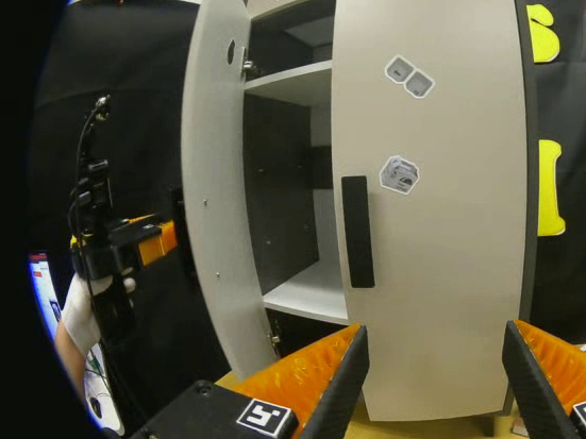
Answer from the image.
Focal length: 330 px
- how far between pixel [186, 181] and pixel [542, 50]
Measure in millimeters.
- 911 millimeters.
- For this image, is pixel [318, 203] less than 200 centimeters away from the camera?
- Yes.
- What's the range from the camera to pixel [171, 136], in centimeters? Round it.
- 83 centimeters.
